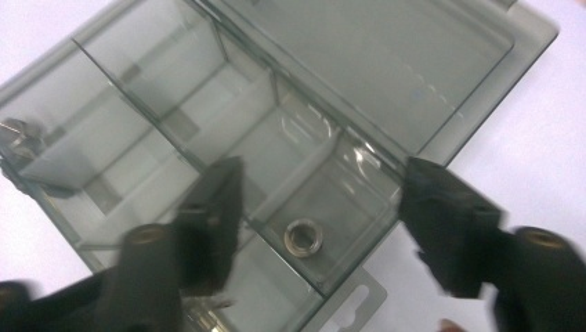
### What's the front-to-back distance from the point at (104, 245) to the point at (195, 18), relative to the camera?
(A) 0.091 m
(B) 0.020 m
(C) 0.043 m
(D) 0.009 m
C

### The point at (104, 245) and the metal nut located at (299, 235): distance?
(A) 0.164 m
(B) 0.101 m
B

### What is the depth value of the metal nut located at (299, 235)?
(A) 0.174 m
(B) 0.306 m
A

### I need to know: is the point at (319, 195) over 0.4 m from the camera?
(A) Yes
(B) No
B

